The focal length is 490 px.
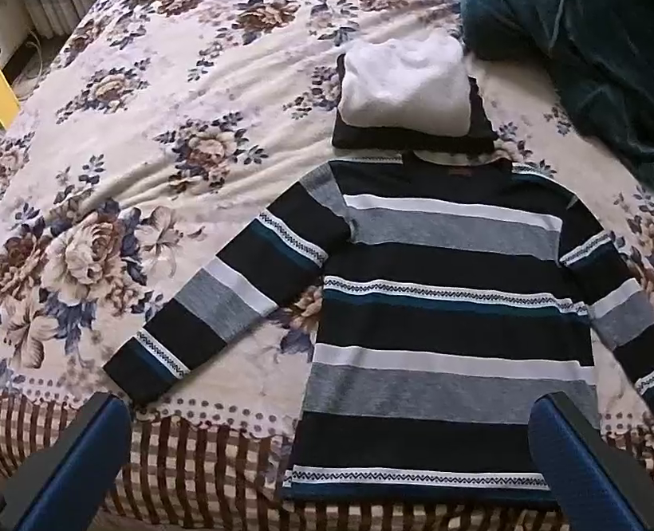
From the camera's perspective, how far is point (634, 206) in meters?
0.82

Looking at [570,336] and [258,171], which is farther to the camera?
[258,171]

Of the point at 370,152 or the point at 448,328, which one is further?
the point at 370,152

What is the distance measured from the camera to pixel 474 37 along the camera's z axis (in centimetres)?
101.2

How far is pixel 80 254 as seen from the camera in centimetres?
78.7

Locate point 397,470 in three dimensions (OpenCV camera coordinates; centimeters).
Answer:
(9.1, 26.9, 59.6)

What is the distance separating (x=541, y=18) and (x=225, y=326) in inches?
36.63

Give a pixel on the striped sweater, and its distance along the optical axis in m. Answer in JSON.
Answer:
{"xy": [440, 326], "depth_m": 0.701}

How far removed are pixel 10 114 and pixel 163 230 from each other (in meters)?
1.30

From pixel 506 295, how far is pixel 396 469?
1.028 feet

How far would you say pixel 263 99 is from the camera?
0.98 metres

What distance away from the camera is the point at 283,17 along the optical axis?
3.724 ft

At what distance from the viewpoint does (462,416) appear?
0.63m

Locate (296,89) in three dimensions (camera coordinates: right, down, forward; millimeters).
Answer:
(-66, -374, 992)

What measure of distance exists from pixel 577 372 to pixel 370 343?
315 mm

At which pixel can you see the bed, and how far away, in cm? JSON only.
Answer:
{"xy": [197, 45], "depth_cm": 109.4}

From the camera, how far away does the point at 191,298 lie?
0.73 metres

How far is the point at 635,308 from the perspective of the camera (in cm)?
68.7

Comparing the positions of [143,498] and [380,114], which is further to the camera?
[380,114]
